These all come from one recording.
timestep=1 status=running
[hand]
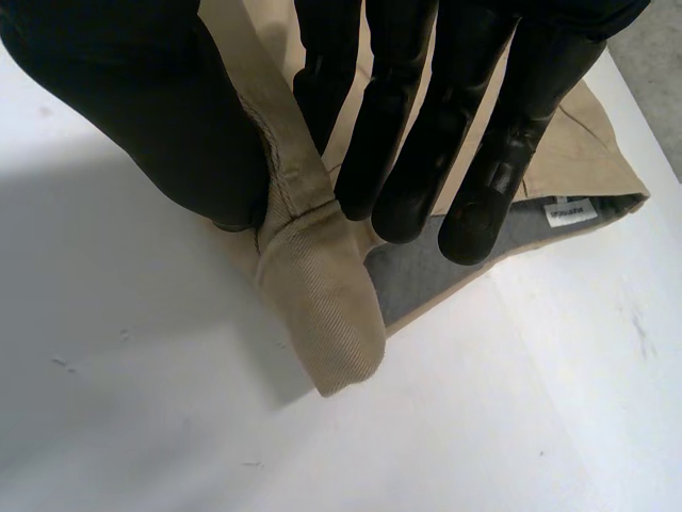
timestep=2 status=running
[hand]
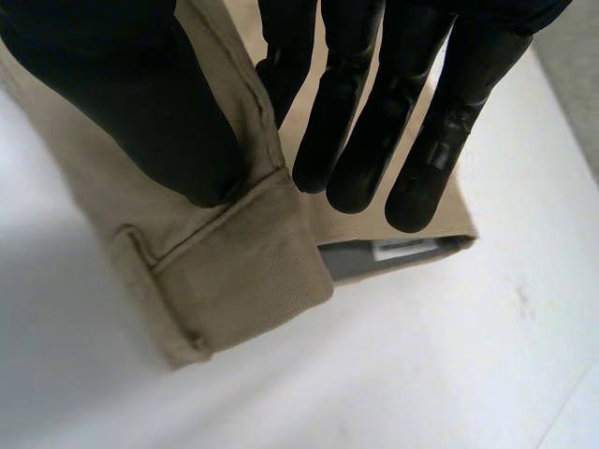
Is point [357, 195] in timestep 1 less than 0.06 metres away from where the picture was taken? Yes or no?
no
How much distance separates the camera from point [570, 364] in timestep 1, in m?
approx. 0.26 metres
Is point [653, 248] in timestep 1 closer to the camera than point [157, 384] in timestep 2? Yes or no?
no
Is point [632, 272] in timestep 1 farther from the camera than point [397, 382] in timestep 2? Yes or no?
yes
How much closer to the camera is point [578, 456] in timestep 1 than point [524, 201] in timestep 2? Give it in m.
0.21 metres
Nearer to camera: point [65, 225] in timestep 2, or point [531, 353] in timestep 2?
point [65, 225] in timestep 2
